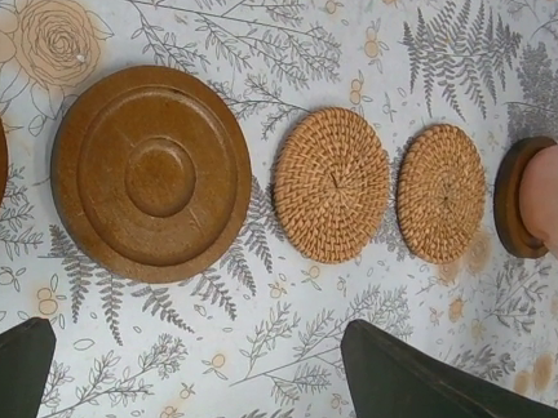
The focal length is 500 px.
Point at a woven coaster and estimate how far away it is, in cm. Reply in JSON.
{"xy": [332, 165], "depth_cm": 31.9}
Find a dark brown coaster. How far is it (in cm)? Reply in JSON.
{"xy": [522, 245], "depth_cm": 44.1}
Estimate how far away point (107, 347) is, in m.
0.26
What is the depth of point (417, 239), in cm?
37.1
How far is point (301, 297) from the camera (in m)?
0.33
